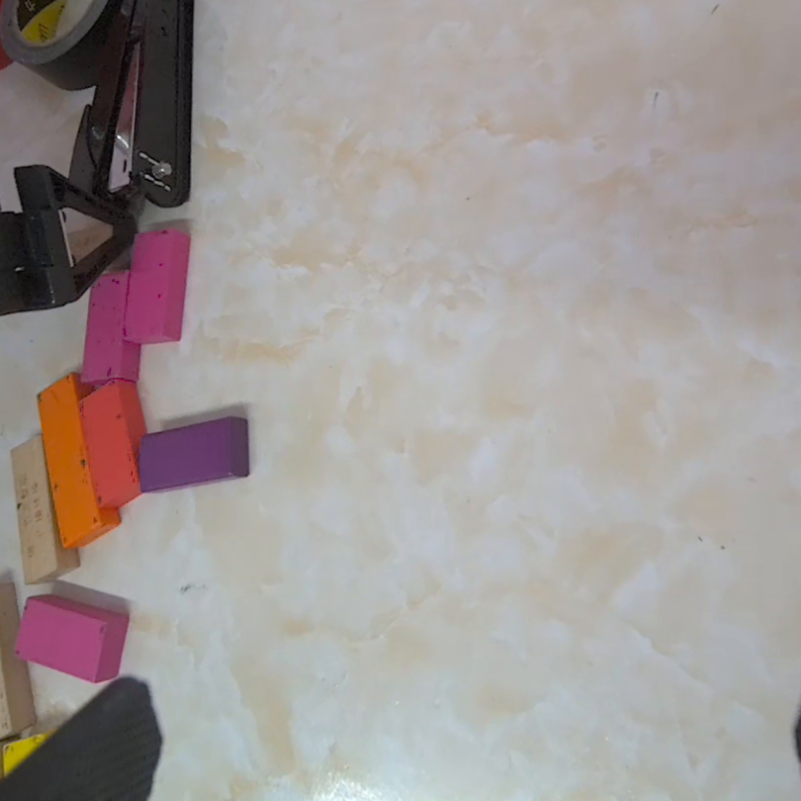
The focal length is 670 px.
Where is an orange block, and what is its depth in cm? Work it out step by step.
Position in the image: (87, 516)
Endpoints: (59, 378), (92, 540)
Size in pixels = √((92 − 59)² + (540 − 378)²) = 165 px
Physical size ≈ 9.1 cm
Distance = focal length × physical size / size in pixels = 670 × 9.1 / 165 = 37.0 cm
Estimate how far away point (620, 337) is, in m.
0.30
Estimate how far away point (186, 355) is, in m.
0.38
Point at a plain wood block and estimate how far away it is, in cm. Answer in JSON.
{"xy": [1, 676], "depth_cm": 35.9}
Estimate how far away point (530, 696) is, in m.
0.28
